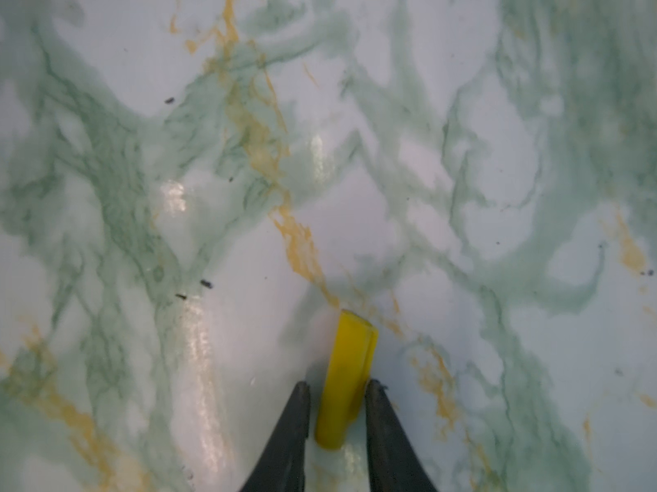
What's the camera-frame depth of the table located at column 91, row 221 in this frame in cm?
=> 9.6 centimeters
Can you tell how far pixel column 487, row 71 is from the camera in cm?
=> 9.6 centimeters
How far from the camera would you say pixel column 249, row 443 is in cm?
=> 10.0 centimeters
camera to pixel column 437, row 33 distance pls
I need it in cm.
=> 9.5 centimeters
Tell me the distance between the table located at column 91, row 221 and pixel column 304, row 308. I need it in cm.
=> 8.0 centimeters
